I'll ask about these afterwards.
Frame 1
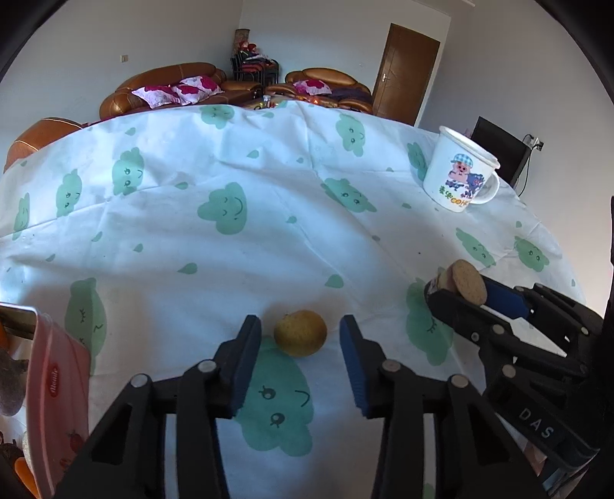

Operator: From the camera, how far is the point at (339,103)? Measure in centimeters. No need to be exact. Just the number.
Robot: 253
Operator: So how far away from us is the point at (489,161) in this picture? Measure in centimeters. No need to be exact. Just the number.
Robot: 20
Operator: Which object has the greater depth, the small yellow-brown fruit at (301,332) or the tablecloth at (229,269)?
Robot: tablecloth
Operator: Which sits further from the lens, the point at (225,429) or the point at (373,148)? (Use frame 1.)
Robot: point at (373,148)
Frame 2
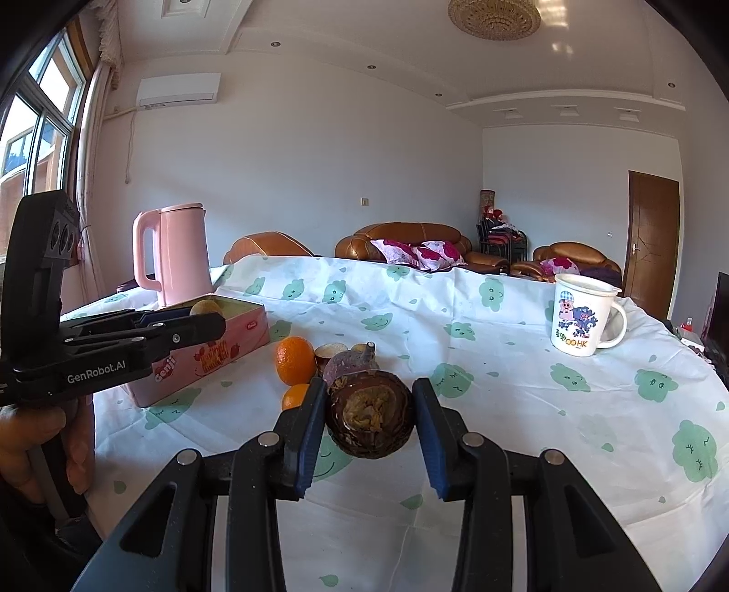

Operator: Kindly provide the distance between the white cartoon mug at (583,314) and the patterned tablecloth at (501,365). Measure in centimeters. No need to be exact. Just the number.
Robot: 14
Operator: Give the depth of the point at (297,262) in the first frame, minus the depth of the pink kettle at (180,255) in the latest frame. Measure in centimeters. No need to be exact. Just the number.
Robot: -31
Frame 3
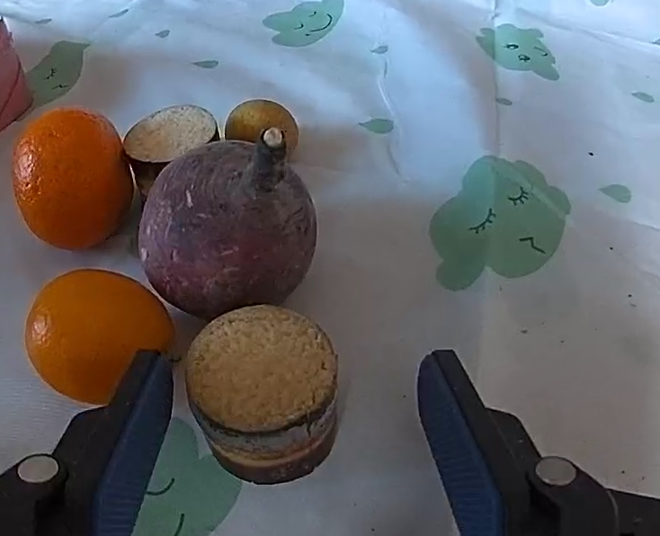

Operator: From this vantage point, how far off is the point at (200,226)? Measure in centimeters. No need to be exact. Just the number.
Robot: 13
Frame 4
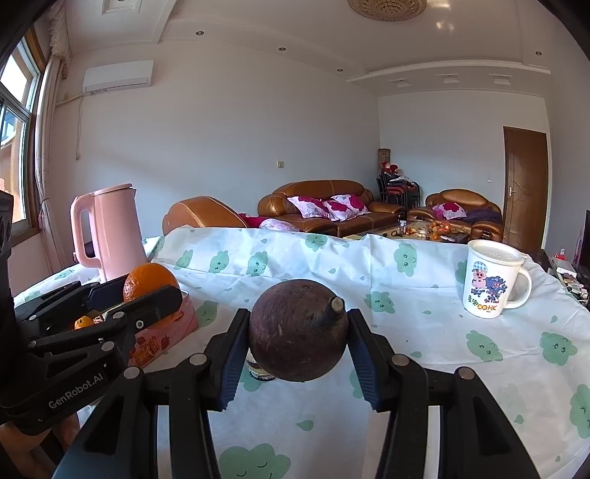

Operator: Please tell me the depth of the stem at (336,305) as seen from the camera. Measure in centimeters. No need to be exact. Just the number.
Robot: 9
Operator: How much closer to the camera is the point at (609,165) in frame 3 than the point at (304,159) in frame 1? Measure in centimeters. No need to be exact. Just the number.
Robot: 5
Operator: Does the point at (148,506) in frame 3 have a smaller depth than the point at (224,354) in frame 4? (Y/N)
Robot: N.
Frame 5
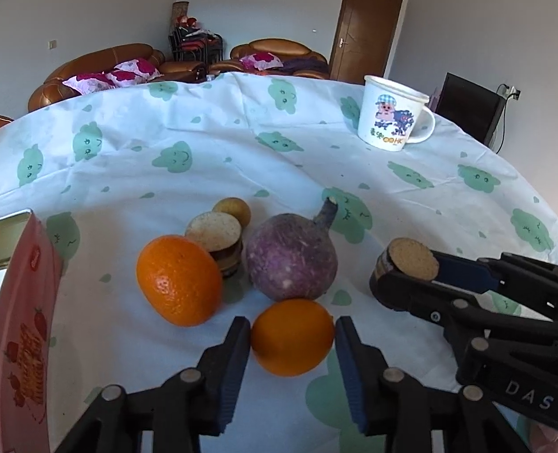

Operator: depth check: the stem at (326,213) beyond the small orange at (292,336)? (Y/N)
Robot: Y.
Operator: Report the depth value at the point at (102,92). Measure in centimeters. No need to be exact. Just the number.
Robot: 28
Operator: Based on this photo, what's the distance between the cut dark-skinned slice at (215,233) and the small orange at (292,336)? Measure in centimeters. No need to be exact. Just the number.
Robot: 7
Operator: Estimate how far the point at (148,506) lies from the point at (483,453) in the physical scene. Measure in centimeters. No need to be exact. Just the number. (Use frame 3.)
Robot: 8
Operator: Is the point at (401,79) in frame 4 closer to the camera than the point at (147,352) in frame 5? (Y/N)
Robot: N.
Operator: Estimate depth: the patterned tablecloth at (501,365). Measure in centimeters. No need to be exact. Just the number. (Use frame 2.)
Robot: 29
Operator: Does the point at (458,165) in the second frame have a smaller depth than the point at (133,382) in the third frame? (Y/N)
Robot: N.
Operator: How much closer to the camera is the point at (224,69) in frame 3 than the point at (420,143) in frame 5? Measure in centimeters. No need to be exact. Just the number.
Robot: 12
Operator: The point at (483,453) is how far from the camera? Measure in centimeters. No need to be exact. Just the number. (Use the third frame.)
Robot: 8
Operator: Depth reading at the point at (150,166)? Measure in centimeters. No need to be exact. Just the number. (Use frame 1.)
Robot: 20
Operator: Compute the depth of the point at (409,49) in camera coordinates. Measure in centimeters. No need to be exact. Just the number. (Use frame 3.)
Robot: 26
